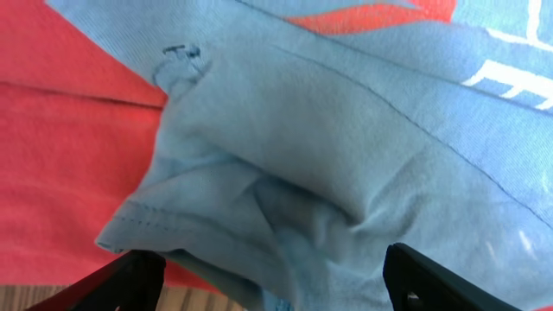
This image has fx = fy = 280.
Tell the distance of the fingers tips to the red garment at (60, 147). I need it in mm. Estimated at 89 millimeters.
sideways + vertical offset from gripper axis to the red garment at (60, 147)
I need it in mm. It's 80 millimeters left and 30 millimeters up in the gripper's frame.
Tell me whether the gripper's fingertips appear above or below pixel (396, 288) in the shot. The gripper's fingertips appear above pixel (396, 288) in the shot.
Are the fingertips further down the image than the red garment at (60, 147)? Yes.
